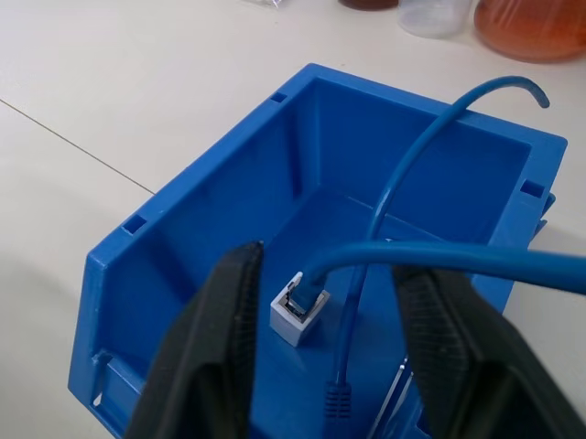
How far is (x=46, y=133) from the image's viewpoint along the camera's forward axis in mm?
322

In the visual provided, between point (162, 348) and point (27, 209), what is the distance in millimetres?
267

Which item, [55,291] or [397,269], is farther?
[55,291]

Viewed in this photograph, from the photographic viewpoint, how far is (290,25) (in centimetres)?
40.6

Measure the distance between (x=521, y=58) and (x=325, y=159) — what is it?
25.2 centimetres

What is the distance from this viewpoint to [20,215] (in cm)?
26.3

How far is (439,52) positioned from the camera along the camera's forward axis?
35.6cm

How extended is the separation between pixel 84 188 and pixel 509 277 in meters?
0.290

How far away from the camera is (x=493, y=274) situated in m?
0.064

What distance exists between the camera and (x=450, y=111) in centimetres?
15.7

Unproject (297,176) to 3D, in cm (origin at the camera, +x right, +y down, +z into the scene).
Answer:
(0.5, -2.8, 22.2)

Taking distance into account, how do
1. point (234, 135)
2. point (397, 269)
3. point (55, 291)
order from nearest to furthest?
point (397, 269), point (234, 135), point (55, 291)

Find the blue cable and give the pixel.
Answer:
(388,194)

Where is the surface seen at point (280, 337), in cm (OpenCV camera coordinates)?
(-0.4, 6.0, 18.7)

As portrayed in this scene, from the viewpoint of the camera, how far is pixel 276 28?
0.404 meters

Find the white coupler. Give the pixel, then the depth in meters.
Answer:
[296,321], 0.172 meters

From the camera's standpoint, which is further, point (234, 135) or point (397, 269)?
point (234, 135)

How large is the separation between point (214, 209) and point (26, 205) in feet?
0.628

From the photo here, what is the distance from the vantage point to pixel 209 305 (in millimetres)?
69
